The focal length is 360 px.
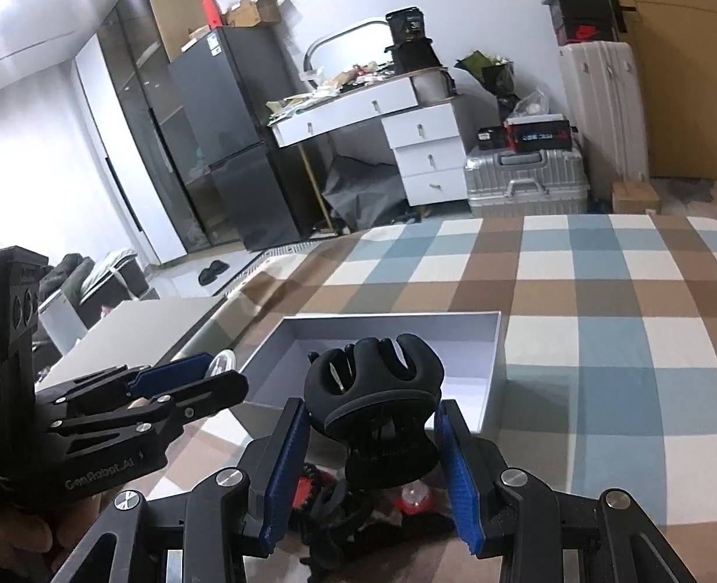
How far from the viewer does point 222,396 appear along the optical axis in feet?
0.550

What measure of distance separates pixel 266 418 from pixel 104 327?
56.9 centimetres

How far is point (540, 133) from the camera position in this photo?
42.66 inches

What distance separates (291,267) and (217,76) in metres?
1.752

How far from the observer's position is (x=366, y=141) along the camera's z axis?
6.851 ft

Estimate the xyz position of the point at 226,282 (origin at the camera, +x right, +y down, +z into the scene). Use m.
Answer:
(-0.782, -0.059, 2.032)

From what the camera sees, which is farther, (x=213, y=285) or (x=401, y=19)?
(x=213, y=285)

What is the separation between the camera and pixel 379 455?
0.102 meters

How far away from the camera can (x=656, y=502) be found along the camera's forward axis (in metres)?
0.122

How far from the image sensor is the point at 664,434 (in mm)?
153

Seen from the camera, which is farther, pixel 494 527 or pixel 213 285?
pixel 213 285

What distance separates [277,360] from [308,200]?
1.926 metres

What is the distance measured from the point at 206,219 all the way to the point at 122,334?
2.237 meters

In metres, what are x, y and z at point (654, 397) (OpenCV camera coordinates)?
(0.206, 0.070, 0.178)

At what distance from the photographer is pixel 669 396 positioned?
17.3cm

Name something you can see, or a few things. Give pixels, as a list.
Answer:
- grey box (497, 371)

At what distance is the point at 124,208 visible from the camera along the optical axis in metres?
2.672

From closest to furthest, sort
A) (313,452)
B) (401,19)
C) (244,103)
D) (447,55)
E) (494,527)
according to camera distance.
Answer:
(494,527) → (313,452) → (401,19) → (447,55) → (244,103)
